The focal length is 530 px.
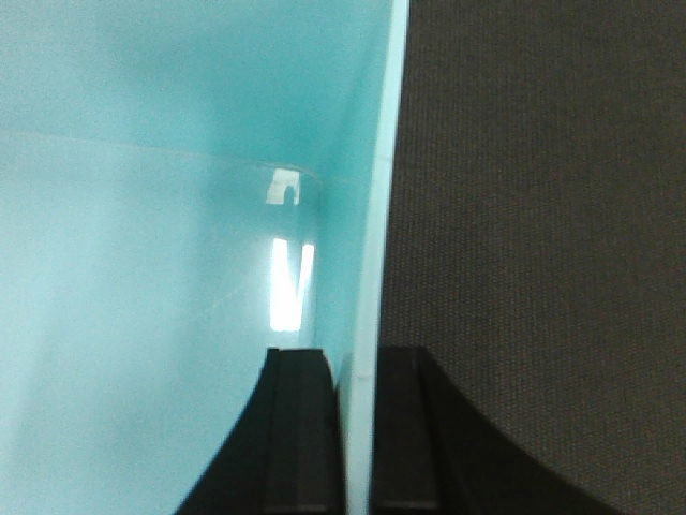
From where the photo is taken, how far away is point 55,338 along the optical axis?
202mm

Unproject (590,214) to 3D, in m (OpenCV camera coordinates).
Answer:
(0.112, -0.012, 0.242)

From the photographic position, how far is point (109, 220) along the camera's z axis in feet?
0.700

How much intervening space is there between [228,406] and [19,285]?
0.303 feet

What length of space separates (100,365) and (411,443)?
15.7cm

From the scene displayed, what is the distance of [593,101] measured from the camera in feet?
0.849

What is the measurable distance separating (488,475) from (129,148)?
0.650 ft

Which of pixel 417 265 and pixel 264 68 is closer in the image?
pixel 264 68

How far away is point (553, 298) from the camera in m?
0.230

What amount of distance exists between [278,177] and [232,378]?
0.084m

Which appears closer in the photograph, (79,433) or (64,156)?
(79,433)

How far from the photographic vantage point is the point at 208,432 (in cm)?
19.9

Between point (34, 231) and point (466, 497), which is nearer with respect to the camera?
point (466, 497)

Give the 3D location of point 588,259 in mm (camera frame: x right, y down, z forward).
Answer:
(109, 9, 236)

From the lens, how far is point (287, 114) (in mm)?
198

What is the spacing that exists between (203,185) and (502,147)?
13.7cm

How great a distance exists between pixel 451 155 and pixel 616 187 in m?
0.077

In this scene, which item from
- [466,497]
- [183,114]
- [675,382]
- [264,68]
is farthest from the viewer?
[675,382]

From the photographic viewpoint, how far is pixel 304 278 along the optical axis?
0.709 ft

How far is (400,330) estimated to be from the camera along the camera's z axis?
0.222 m

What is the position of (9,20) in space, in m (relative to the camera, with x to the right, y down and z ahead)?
(-0.103, -0.067, 0.164)

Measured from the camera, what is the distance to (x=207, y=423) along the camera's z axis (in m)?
0.200

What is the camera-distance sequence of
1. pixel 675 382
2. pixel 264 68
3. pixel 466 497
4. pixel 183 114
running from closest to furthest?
pixel 466 497 → pixel 264 68 → pixel 183 114 → pixel 675 382
